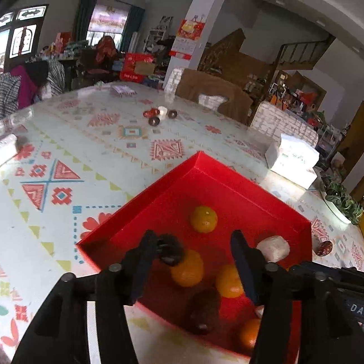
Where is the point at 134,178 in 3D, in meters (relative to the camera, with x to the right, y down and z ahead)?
(-0.068, -0.005, 0.245)

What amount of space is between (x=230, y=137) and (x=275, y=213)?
0.282m

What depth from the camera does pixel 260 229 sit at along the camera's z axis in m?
0.229

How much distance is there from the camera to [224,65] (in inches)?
121.99

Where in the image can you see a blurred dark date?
(171, 250)

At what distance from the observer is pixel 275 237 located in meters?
0.184

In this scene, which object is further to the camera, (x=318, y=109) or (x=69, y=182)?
(x=318, y=109)

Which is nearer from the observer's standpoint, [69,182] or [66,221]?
[66,221]

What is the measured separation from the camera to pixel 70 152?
24.9 cm

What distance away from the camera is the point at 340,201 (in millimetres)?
335

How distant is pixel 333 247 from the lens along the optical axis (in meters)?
0.241

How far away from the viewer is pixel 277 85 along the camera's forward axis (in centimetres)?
210.1

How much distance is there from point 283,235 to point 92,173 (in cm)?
30.7

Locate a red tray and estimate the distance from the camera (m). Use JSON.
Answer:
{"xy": [200, 168], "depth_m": 0.292}

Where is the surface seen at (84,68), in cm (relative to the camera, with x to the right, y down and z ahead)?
(-180.4, -206.0, 225.5)

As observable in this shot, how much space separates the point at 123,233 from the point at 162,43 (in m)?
2.946

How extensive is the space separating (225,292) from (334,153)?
419.6cm

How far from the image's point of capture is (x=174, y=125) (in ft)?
1.398
